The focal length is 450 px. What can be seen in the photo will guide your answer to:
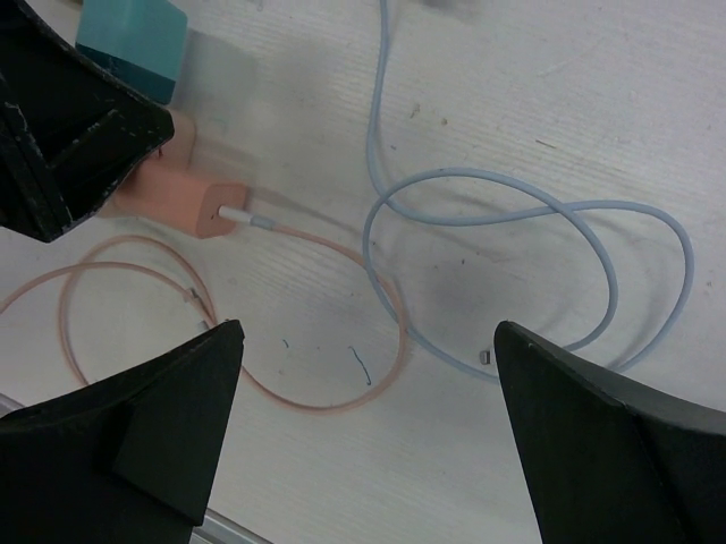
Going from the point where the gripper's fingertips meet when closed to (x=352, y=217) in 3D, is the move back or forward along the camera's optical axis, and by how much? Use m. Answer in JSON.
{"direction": "forward", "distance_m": 0.082}

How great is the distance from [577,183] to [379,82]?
0.11 metres

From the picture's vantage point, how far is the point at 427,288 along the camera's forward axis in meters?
0.23

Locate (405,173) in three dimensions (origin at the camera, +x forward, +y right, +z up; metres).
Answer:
(0.222, 0.017, 0.052)

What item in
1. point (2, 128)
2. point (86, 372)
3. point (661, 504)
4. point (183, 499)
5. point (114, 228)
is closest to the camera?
point (661, 504)

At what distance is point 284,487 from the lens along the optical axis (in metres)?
0.27

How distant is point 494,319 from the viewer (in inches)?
8.78

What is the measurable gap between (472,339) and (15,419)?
0.19 meters

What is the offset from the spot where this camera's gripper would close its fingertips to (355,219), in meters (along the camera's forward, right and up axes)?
(0.082, -0.007, 0.049)

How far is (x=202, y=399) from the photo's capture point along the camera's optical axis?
0.12m

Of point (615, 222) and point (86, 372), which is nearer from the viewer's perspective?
point (615, 222)

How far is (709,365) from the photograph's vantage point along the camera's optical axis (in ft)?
0.67

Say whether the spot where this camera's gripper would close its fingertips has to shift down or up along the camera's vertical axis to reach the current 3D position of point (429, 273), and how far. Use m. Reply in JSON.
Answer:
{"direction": "up", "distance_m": 0.021}

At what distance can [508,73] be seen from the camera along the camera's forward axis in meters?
0.20

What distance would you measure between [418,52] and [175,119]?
0.13 m

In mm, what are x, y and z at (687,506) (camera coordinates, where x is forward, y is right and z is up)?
(61, 44, -31)

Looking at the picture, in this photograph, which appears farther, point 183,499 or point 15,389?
point 15,389

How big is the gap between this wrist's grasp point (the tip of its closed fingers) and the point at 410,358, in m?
0.09

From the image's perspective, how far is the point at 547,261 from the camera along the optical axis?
0.21 m

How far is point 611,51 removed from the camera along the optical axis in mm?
193

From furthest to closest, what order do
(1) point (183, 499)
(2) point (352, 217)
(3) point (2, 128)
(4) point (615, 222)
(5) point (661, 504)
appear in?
(2) point (352, 217) > (4) point (615, 222) > (3) point (2, 128) > (1) point (183, 499) > (5) point (661, 504)

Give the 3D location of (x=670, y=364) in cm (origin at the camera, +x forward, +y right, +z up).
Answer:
(20.7, 14.0, -4.0)

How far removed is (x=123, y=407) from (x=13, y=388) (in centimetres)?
30.9

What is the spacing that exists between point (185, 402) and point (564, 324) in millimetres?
176

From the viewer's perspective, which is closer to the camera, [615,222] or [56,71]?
[56,71]

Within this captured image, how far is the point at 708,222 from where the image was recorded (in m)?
0.20

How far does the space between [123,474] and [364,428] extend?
7.13 inches
